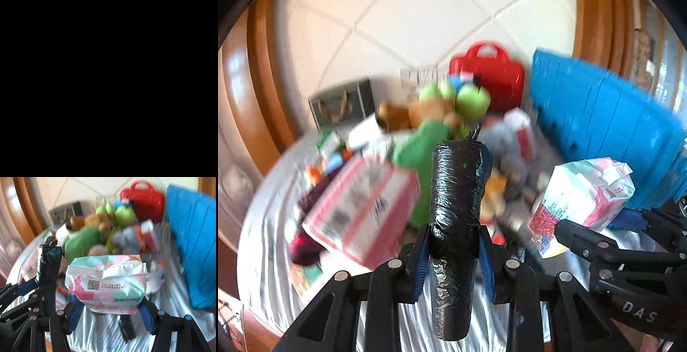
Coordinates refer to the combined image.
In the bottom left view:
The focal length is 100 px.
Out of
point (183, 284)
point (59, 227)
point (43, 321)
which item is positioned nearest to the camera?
point (43, 321)

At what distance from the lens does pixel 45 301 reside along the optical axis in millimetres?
119

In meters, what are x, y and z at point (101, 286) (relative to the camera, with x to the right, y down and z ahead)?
(-0.005, 0.018, 0.080)

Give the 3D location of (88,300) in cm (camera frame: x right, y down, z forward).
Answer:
(-1.9, 3.4, 8.8)

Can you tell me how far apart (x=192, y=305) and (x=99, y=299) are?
30.9 centimetres

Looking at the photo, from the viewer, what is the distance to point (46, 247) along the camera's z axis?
0.130 meters

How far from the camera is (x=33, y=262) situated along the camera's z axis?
20.6 centimetres

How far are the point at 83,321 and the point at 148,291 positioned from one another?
8.38 inches

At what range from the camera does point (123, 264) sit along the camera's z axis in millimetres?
85

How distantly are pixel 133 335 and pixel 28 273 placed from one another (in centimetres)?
31.3

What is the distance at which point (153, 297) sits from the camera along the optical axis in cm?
27.7

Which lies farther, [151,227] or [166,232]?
[166,232]

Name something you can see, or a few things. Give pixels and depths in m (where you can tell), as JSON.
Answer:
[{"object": "green plush", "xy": [82, 242], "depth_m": 0.305}, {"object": "blue crate", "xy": [210, 253]}, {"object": "red case", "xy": [145, 203], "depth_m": 0.506}, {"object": "white-clothed table", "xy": [99, 337], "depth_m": 0.226}]

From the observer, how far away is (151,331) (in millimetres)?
59

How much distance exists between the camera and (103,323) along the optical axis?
0.830 feet

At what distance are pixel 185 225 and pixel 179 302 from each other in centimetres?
24.2

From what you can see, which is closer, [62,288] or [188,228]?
[188,228]

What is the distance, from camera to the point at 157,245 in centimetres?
37.6
